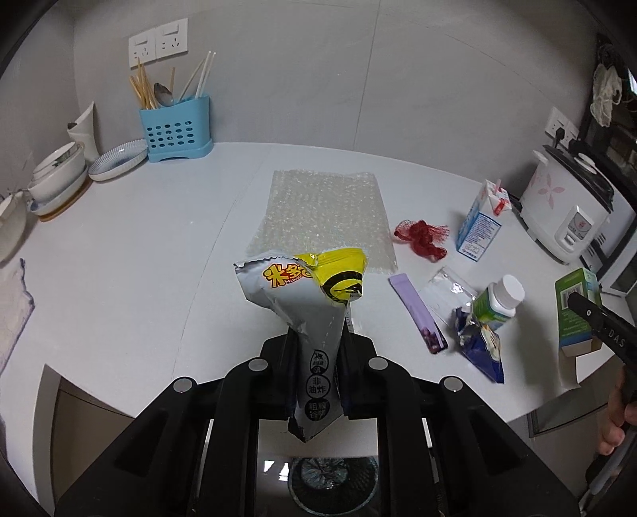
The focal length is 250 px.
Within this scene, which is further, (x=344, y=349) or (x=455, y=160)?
(x=455, y=160)

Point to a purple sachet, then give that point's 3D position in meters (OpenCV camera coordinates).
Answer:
(418,314), at (0.111, 0.058, 0.245)

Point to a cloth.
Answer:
[14, 310]

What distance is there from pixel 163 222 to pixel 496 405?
491mm

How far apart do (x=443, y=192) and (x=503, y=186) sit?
0.940ft

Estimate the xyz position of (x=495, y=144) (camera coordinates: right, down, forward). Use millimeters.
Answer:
(452, -294, 437)

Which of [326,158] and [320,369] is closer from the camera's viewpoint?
[320,369]

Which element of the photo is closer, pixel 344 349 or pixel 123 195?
pixel 344 349

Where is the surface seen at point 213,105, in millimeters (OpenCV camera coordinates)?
(-224, -341, 421)

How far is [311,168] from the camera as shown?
0.434m

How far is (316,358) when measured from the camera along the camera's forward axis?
3.50 inches

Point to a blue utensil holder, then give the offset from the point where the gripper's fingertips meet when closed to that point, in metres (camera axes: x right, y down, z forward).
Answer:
[175, 131], offset (-0.288, -0.301, 0.259)

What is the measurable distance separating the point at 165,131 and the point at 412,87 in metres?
0.519

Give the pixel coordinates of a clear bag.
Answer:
(442, 294)

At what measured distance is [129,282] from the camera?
0.765 ft

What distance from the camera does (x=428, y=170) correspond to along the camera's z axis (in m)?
0.507

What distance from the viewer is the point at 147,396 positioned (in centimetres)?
15.8

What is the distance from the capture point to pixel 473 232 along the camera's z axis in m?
0.294

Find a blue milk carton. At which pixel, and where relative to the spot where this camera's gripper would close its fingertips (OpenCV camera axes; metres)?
(480,223), offset (0.228, -0.087, 0.150)

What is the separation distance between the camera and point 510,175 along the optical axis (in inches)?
19.36

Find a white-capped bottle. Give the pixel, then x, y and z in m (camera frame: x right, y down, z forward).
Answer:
(498, 302), at (0.198, 0.045, 0.209)

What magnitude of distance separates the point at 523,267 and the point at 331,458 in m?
0.433

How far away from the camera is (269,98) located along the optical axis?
0.420 meters
